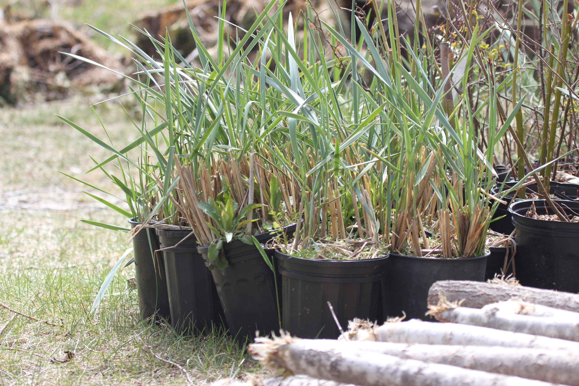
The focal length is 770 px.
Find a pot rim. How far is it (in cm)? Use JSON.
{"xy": [328, 261], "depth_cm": 160.8}
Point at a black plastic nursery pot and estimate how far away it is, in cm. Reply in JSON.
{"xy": [246, 289], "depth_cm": 177.4}
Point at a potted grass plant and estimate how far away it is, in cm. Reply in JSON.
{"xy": [326, 192], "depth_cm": 172.7}
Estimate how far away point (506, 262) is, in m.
1.874
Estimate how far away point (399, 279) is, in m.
1.695
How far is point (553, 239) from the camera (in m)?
1.776
